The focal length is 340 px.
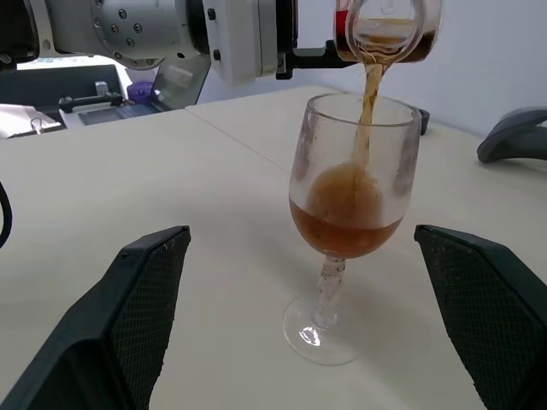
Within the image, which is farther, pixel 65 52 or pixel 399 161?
pixel 65 52

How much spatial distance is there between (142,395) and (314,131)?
0.14 meters

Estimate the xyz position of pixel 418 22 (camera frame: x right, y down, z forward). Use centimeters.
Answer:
(7.5, -9.2, 16.9)

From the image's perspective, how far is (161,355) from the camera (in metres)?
0.08

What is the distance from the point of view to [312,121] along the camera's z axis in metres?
0.18

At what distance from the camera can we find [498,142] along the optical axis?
488 mm

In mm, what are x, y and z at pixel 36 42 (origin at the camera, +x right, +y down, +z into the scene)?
(-155, -107, 221)

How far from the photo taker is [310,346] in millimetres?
257

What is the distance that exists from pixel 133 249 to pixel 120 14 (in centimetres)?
21.0

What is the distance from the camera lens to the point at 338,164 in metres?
0.17

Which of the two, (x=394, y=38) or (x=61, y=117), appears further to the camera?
(x=61, y=117)

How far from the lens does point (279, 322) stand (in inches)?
10.77

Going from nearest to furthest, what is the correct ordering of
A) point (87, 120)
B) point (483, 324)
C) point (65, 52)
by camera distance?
1. point (483, 324)
2. point (65, 52)
3. point (87, 120)

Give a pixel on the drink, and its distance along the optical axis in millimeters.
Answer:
[347, 225], 179 millimeters

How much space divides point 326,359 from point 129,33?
0.877ft

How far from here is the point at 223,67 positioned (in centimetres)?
17.9

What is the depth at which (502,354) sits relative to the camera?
6.6 centimetres

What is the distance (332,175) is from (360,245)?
43 mm
